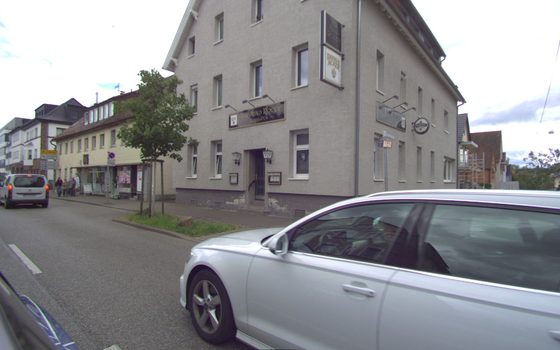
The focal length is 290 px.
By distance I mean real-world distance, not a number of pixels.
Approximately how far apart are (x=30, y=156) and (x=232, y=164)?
4461 centimetres

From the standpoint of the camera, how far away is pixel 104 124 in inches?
926

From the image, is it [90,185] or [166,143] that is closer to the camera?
[166,143]

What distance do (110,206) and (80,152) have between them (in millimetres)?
15462

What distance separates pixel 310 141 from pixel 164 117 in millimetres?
5228

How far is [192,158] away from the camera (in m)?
16.2

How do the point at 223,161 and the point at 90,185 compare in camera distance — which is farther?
the point at 90,185

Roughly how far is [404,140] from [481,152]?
149ft

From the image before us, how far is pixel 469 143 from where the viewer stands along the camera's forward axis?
3413 centimetres

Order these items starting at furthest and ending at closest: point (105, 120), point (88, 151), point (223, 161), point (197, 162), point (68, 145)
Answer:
point (68, 145), point (88, 151), point (105, 120), point (197, 162), point (223, 161)

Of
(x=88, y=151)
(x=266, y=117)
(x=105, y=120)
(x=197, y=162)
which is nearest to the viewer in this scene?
(x=266, y=117)

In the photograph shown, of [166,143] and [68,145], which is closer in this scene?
[166,143]

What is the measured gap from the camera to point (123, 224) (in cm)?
998

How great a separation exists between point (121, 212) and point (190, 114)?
246 inches

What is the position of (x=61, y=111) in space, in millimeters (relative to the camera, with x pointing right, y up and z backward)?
(-31071, 8859, -42217)

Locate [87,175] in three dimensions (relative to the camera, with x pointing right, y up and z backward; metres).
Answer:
(-18.46, -0.17, -28.49)

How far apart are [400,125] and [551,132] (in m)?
19.0

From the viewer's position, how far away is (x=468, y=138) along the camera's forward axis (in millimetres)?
38679

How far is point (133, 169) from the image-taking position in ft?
70.4

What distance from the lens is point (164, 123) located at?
1087cm

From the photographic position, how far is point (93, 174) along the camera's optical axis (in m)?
26.3

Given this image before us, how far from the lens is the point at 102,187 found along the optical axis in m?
26.3

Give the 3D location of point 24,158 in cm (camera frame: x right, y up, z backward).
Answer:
(-3674, 218, -4265)
